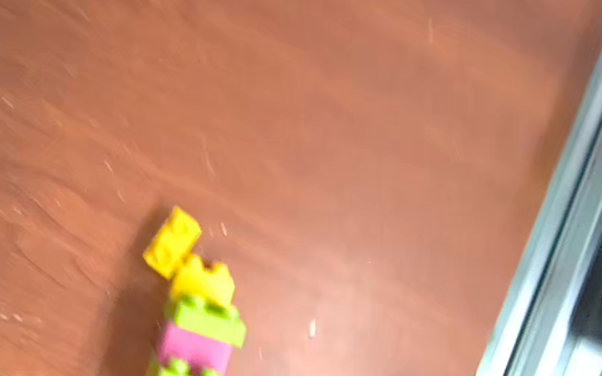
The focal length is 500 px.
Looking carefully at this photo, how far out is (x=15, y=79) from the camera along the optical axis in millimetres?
273

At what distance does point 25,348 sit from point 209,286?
0.368 ft

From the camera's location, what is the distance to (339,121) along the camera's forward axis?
33.8 cm

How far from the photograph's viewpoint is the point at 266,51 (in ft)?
1.081

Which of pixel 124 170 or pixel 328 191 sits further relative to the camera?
pixel 328 191

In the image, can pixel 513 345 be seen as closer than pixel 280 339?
No

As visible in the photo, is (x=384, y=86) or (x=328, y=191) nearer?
(x=328, y=191)

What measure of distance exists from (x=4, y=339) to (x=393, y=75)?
0.284 metres

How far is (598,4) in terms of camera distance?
0.417 meters

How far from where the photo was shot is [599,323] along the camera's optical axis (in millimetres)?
374

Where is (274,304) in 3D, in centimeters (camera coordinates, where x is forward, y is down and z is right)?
(30.6, 6.7, -1.7)

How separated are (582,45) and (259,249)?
25.7cm

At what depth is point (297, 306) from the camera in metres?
0.311

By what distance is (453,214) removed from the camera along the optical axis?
0.356m

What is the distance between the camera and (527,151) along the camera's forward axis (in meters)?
0.380

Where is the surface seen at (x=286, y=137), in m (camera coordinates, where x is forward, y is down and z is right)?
(0.325, -0.027, -0.012)

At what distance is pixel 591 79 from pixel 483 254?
0.135 metres

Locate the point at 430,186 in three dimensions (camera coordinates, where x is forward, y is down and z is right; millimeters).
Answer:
(353, 2, 77)

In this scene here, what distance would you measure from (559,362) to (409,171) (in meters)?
0.152

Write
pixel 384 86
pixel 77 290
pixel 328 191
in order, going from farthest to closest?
1. pixel 384 86
2. pixel 328 191
3. pixel 77 290

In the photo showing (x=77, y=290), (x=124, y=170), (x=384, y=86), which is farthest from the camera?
(x=384, y=86)

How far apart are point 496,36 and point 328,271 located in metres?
0.185

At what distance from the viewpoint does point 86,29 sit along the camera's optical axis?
0.292m
